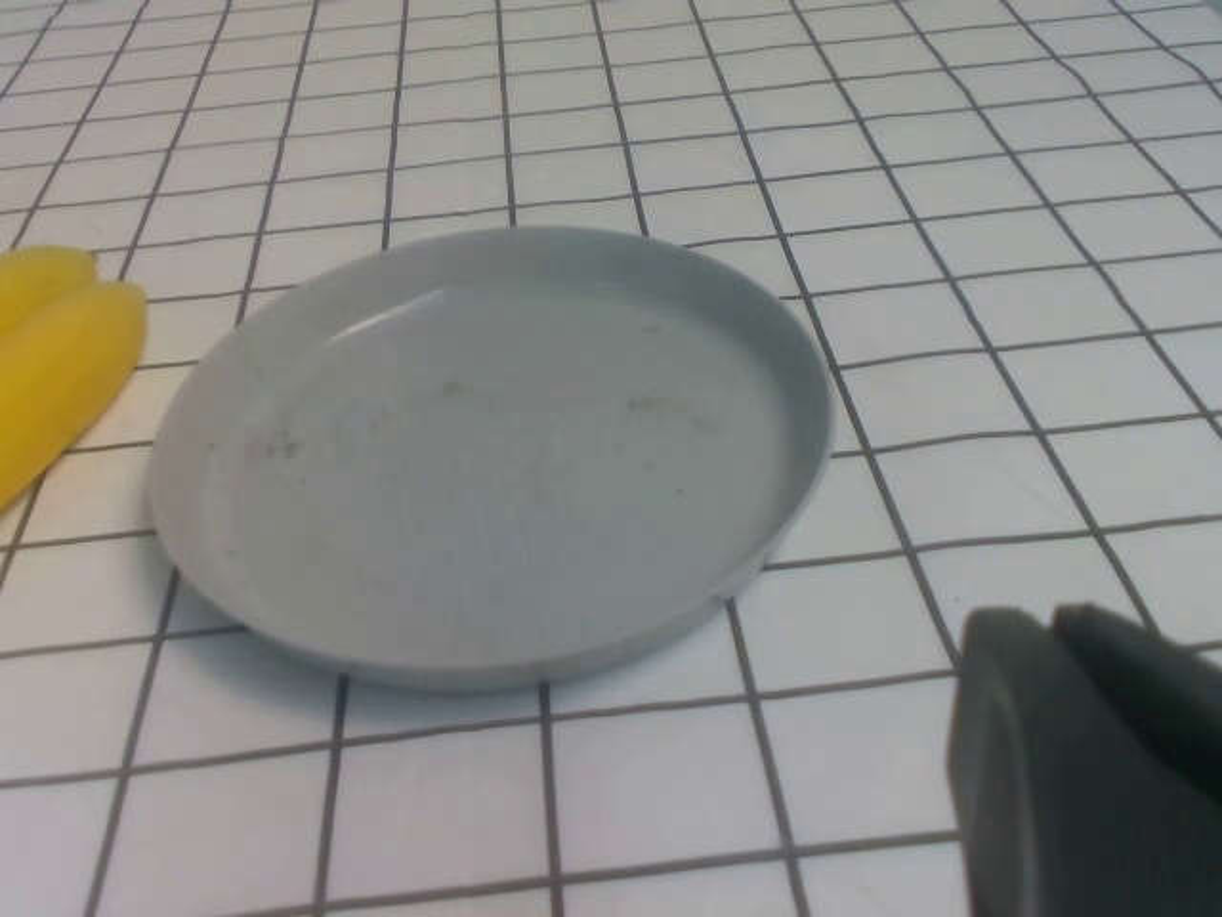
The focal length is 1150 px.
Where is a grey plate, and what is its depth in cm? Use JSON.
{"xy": [497, 440], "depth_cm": 34.4}
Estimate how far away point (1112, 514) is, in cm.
30.8
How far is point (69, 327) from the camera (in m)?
0.355
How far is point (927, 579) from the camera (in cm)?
29.5
